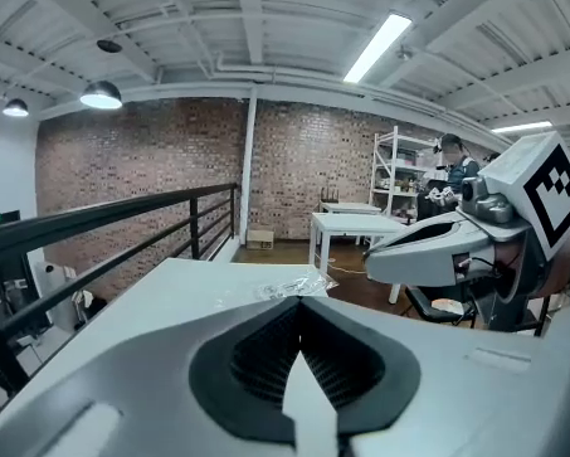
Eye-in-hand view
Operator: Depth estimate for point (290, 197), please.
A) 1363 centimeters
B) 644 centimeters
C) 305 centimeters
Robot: C
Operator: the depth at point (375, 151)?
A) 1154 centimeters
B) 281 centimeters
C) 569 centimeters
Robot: B
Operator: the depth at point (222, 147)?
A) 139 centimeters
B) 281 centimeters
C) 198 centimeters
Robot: B
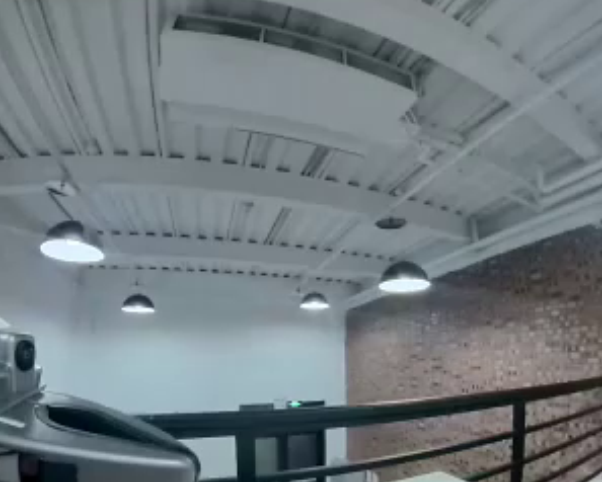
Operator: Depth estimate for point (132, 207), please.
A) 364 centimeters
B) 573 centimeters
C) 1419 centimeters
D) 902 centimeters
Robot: A
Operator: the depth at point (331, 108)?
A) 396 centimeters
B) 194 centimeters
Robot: B
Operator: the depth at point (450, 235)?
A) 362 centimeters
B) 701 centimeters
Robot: A
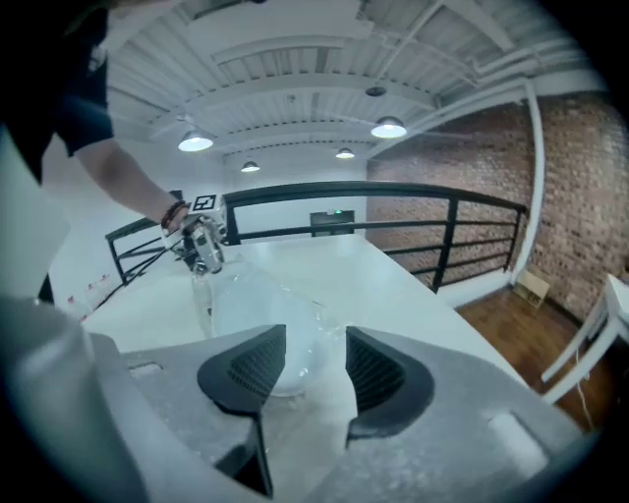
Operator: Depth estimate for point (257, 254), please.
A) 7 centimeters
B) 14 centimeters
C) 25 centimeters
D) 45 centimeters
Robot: D
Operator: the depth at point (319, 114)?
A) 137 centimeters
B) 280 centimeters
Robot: B
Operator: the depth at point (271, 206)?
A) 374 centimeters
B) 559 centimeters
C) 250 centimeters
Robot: B
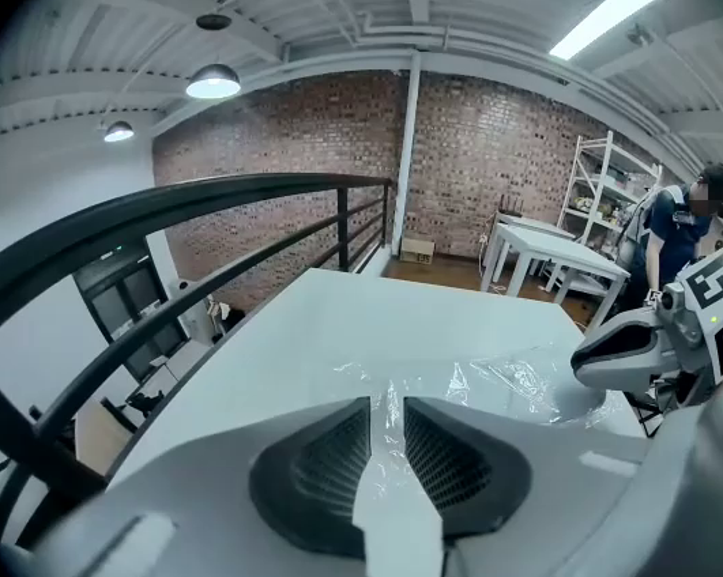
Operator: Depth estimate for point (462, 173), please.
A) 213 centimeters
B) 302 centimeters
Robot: A
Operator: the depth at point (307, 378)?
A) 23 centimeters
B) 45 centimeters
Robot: A
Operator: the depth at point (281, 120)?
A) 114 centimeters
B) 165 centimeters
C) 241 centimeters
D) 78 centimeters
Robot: C
